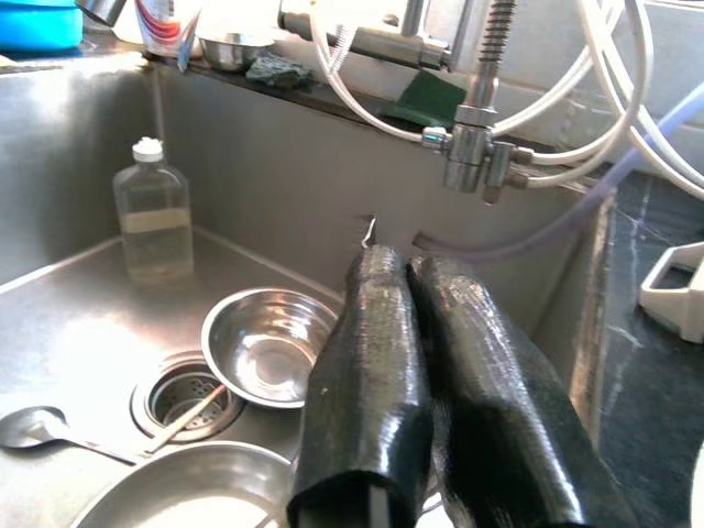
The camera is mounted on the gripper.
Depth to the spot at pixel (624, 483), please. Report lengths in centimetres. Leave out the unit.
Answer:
12.3
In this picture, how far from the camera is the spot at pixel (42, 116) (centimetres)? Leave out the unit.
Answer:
44.4
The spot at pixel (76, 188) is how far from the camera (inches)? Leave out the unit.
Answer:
19.7
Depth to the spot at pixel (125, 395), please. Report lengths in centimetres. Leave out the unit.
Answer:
41.1
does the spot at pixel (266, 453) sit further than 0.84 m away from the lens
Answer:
No.
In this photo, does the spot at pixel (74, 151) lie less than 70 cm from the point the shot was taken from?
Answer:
Yes.
